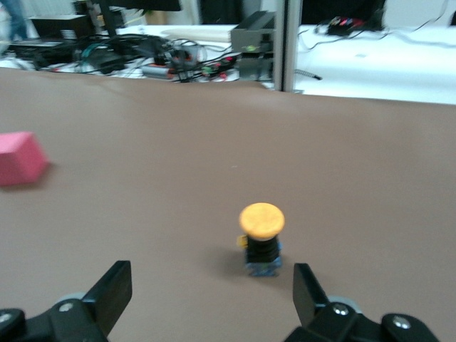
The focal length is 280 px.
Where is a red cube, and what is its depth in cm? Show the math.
Location: (24, 162)
Opposite edges: (24, 132), (24, 182)
Span in pixels = 182 - 132 = 50 px
Real span: about 7.8 cm
Depth = focal length * real span / span in pixels = 280 * 7.8 / 50 = 43.7 cm
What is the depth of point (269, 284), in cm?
27.3
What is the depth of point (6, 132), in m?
0.572
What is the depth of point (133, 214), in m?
0.362
